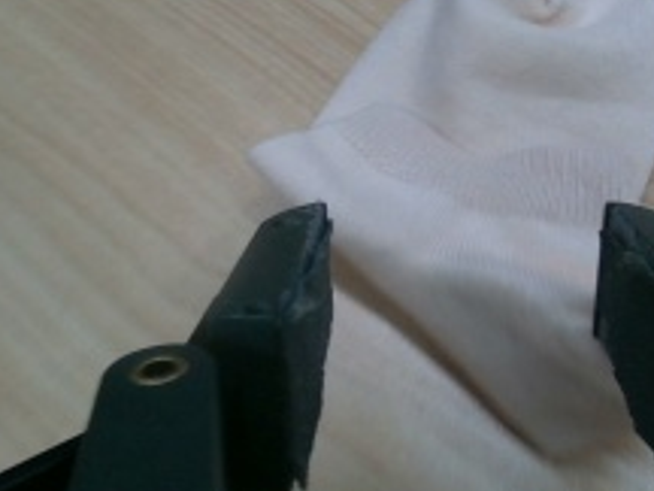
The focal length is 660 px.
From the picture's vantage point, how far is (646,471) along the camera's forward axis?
0.381 feet

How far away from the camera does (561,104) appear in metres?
0.151

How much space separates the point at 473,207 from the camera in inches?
5.30

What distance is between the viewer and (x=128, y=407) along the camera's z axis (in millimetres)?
66

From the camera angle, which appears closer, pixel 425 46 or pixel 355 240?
pixel 355 240

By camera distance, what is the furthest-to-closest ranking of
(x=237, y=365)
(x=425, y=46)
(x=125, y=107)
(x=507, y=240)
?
1. (x=125, y=107)
2. (x=425, y=46)
3. (x=507, y=240)
4. (x=237, y=365)

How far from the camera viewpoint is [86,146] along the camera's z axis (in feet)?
0.604

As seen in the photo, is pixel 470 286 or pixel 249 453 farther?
pixel 470 286

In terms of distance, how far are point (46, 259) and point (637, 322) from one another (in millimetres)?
139

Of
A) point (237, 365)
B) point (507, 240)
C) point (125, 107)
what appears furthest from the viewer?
point (125, 107)

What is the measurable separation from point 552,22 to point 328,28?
6.3 cm

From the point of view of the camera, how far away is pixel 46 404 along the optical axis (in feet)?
0.497

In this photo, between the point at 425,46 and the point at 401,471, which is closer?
the point at 401,471

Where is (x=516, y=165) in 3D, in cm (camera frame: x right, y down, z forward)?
(4.2, -1.8, 14.1)

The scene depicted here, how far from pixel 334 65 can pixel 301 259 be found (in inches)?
4.24

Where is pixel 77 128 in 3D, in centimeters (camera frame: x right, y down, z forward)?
(-6.7, -3.2, 18.8)

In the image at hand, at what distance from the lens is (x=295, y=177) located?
13.6 centimetres

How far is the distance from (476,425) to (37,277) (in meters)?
0.109

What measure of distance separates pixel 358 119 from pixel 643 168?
0.220 feet

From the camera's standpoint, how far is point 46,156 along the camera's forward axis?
0.186m

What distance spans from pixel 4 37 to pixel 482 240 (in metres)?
0.167

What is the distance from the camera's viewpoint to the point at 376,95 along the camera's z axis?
6.52 inches

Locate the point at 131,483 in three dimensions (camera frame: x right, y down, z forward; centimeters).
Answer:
(-1.6, 2.0, 5.7)
